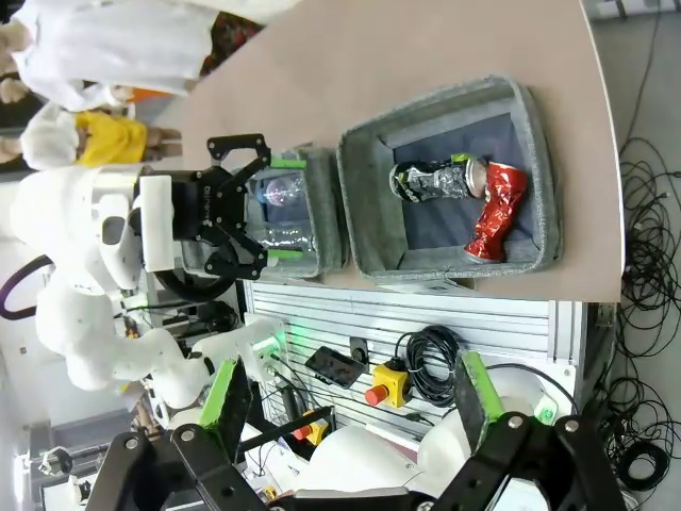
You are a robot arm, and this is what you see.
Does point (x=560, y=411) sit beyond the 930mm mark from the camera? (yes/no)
No

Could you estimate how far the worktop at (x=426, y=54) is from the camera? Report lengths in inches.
About 20.2in

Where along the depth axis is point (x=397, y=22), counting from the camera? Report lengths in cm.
About 53.6cm

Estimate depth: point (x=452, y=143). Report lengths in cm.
About 50.3cm

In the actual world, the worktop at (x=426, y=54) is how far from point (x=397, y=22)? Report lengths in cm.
About 8.7cm

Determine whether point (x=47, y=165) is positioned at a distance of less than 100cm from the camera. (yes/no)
No

